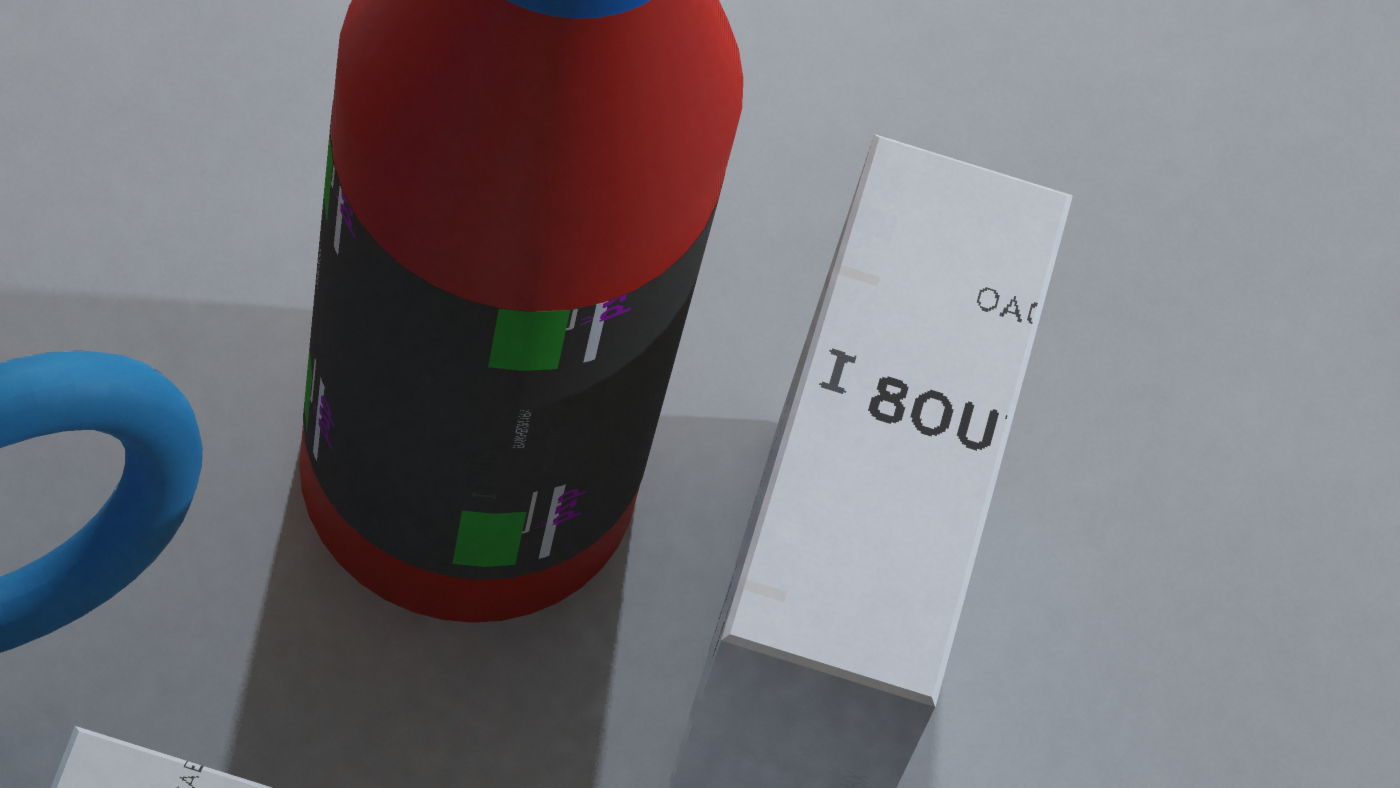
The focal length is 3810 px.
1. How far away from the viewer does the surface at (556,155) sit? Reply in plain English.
Maybe 44.7 cm.
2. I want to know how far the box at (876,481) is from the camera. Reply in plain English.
Somewhere near 47.6 cm.
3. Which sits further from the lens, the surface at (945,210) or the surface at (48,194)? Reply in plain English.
My answer is the surface at (48,194).
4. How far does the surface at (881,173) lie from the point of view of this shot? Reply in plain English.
49.8 cm or so.
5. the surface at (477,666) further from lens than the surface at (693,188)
yes
